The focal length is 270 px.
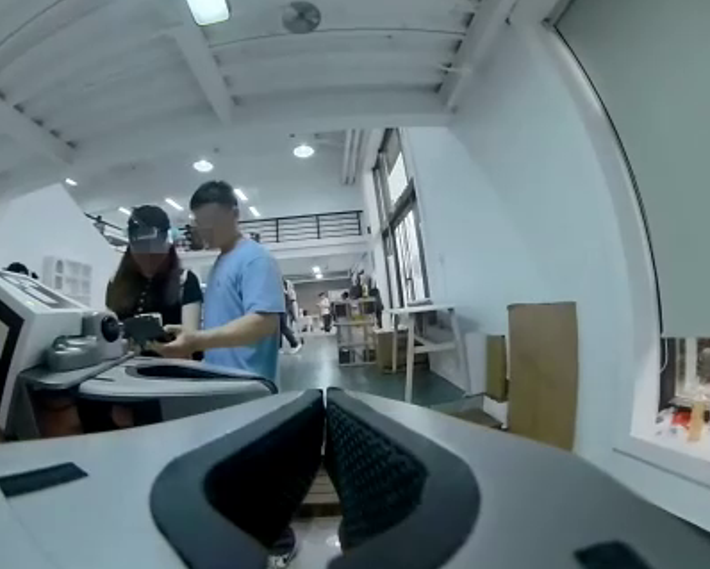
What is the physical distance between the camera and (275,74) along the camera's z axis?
1.705m

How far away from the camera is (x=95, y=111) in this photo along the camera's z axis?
4.724 feet

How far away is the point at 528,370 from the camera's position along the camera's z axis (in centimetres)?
165.7

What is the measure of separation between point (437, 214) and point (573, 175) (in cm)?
185.2

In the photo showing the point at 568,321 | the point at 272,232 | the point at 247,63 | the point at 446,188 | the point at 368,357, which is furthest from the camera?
the point at 272,232

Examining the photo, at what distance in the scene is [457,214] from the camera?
2531 mm

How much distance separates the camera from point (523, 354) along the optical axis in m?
1.717

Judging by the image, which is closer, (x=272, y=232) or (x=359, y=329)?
(x=359, y=329)

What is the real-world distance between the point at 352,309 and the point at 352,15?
3.326 m

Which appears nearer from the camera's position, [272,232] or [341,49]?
[341,49]

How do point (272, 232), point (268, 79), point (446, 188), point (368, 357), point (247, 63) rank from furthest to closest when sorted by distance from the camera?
point (272, 232) > point (368, 357) > point (446, 188) > point (268, 79) > point (247, 63)

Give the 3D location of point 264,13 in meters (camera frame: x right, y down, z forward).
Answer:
(-0.534, -1.710, 1.150)

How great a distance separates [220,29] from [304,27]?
71.9 cm

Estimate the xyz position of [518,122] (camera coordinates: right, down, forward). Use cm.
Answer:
(110.1, -103.3, 145.9)

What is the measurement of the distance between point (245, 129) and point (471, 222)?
2.171 meters

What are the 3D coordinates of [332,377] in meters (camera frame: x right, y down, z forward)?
(-0.255, 1.116, 3.164)

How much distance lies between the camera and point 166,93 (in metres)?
1.581

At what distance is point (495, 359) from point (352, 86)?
258.7cm

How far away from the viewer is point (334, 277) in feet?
18.131

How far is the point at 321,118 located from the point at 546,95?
1.682 metres

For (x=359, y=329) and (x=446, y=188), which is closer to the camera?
(x=446, y=188)

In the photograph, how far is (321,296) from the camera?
505.3 cm

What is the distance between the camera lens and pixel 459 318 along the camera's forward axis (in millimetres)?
2702
